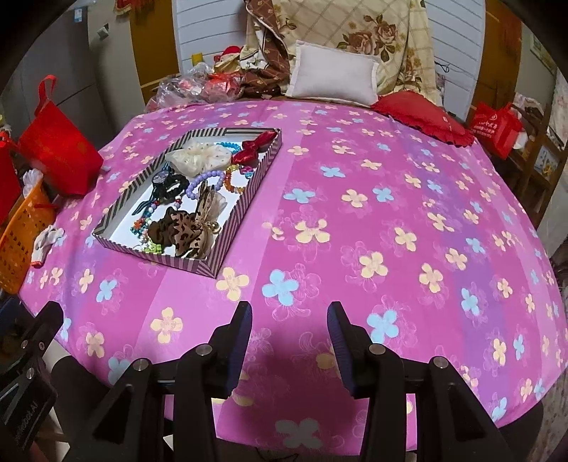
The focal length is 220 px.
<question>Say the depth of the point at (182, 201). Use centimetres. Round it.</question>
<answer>32 centimetres from the camera.</answer>
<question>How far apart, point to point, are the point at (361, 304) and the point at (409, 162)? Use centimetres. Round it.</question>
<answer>Somewhere around 37 centimetres.</answer>
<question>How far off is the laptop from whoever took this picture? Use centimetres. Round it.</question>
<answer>I don't see the laptop anywhere in the frame.</answer>
